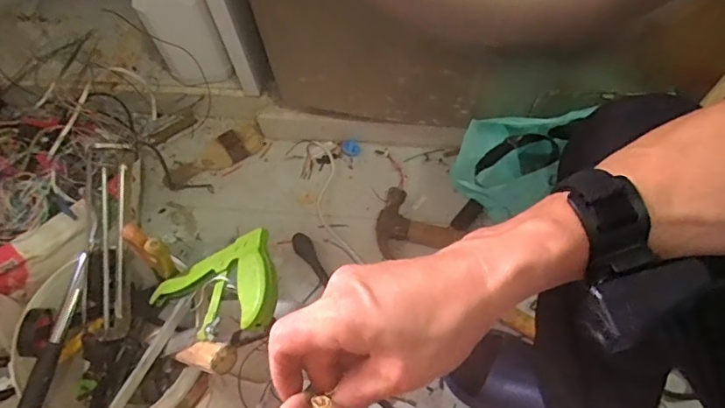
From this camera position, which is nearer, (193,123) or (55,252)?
(55,252)

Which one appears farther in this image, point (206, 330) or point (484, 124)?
point (484, 124)

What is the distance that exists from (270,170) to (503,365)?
0.489 metres

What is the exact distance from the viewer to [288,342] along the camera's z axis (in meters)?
0.290

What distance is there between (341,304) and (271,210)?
597 millimetres

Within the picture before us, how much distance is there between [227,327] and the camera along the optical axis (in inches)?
22.30

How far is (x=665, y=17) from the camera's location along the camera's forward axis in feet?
1.810

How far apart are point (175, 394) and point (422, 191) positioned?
0.474 m

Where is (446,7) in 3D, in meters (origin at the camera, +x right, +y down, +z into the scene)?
(0.092, -0.213, 0.562)

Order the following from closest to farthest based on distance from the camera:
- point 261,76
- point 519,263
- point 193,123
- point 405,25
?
1. point 519,263
2. point 405,25
3. point 261,76
4. point 193,123

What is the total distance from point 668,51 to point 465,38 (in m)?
0.239

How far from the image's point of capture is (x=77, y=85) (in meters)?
0.923

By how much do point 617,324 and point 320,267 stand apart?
56.6 cm

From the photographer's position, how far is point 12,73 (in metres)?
0.923

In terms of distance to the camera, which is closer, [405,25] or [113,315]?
[405,25]

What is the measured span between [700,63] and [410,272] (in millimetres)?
540

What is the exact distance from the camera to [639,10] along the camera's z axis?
54.5 centimetres

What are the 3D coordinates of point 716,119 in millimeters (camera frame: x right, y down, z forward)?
(201, -48, 294)

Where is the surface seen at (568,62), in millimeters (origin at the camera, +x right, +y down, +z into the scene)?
(249, -171, 625)

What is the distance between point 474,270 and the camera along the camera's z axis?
0.951 ft

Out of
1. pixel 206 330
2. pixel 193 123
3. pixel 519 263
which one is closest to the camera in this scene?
pixel 519 263

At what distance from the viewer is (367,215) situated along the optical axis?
2.808ft

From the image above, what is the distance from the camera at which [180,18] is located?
75.5cm
